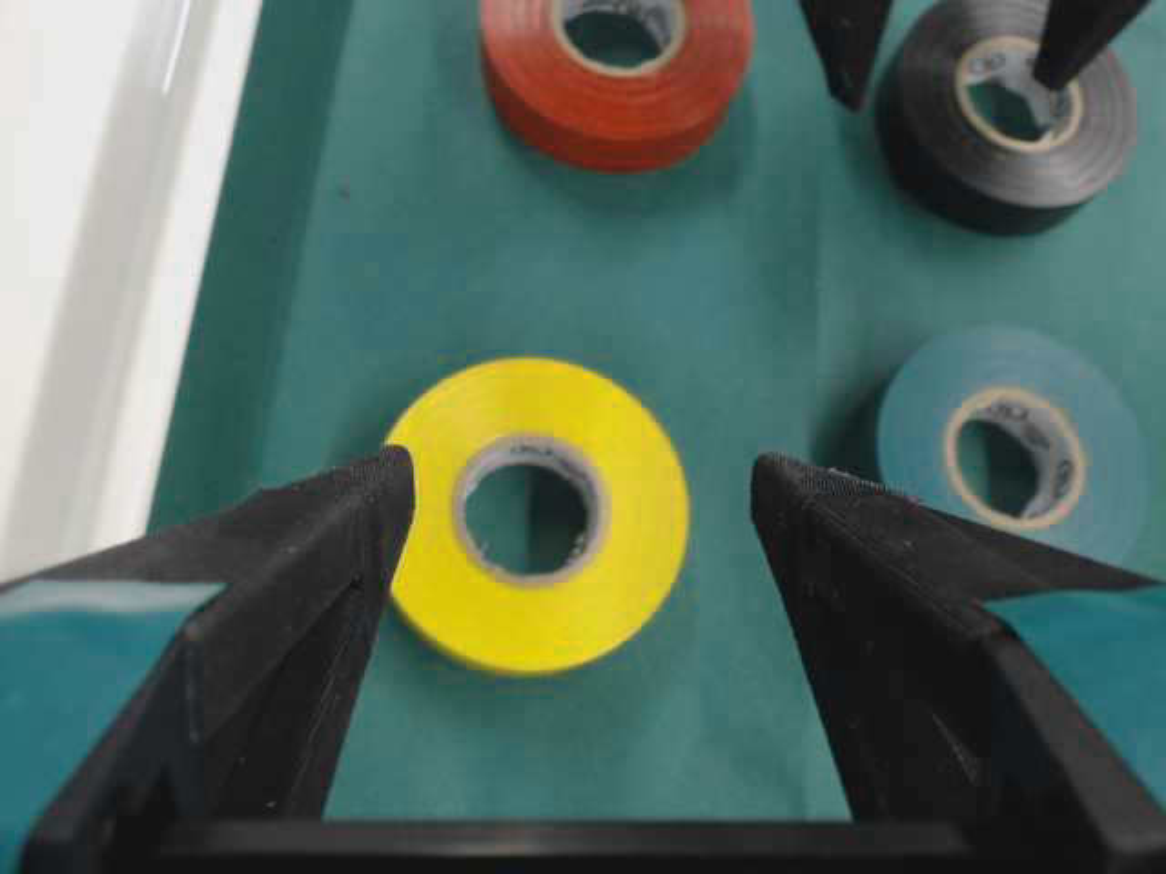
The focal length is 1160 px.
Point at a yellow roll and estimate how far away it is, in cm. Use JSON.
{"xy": [516, 410], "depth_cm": 27.4}
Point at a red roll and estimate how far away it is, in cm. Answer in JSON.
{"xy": [616, 119], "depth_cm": 30.1}
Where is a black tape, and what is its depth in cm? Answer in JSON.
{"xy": [993, 190], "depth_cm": 30.9}
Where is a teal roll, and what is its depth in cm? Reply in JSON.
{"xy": [1010, 377], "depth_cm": 29.3}
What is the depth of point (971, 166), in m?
0.311
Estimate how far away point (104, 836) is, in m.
0.088
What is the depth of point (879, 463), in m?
0.282
